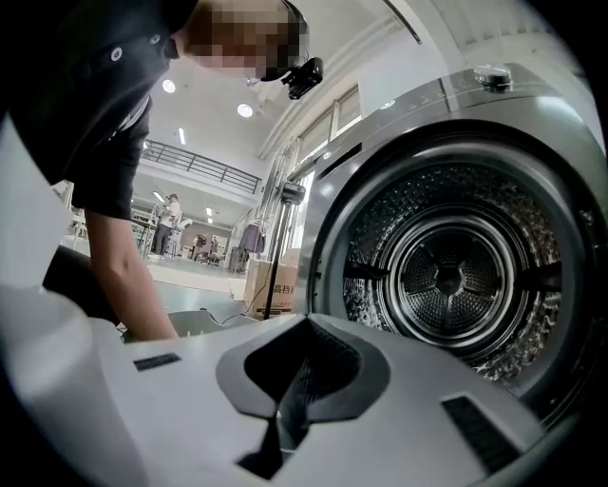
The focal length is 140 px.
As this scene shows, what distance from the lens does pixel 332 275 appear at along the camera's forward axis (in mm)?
301

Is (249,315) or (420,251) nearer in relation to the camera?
(420,251)

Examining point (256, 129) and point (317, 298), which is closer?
point (317, 298)

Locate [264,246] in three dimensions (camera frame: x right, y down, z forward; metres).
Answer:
(-1.002, 0.082, 3.403)

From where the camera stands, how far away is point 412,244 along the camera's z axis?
1.754 feet

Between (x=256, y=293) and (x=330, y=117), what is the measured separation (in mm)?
4077

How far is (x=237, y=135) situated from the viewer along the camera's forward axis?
12.764 ft

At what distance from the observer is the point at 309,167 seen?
2743mm

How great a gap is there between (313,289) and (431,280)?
0.498 meters

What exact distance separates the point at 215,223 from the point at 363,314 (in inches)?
240.94

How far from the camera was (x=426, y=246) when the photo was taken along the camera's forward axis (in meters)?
0.492

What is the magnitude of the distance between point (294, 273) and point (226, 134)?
5.289 meters

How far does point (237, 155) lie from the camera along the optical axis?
4.365 m

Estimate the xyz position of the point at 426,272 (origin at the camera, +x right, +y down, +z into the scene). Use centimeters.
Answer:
(48.7, 11.8, 47.4)

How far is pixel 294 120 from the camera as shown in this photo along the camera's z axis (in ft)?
11.358

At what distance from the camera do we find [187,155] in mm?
3485

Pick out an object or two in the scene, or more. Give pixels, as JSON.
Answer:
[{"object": "steel drum", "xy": [456, 277]}]

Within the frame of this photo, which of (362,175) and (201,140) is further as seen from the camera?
(201,140)
